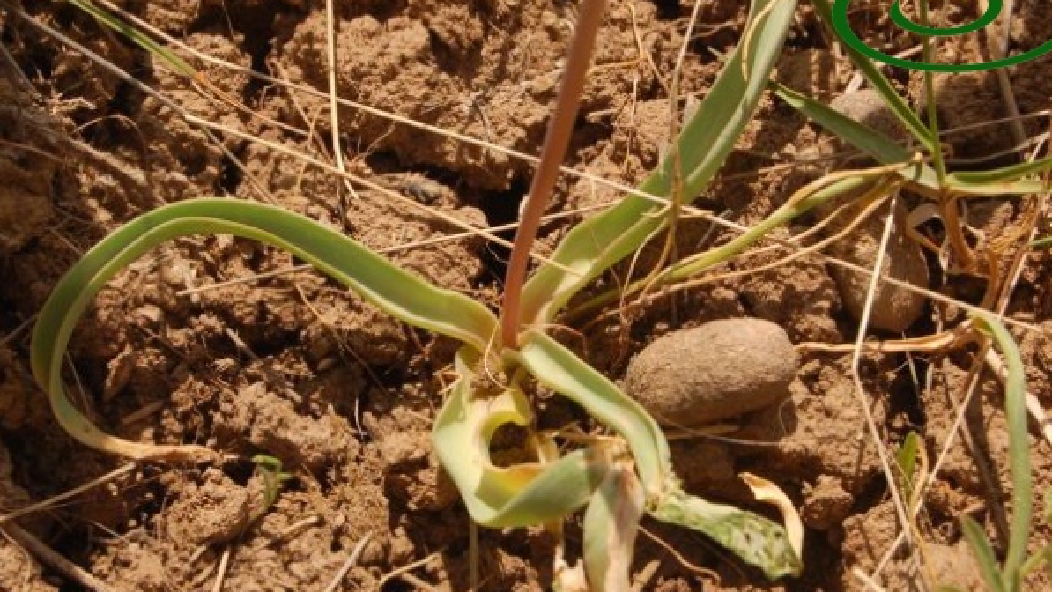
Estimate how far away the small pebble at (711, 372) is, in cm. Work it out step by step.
Edge pixels: (625, 392), (795, 347)
Physical size ≈ 3.4 cm
Size in the image = √((795 - 625)² + (392 - 347)²) = 176 px
Focal length ≈ 2510 px
Depth = focal length × physical size / size in the image = 2510 × 3.4 / 176 = 48.5 cm
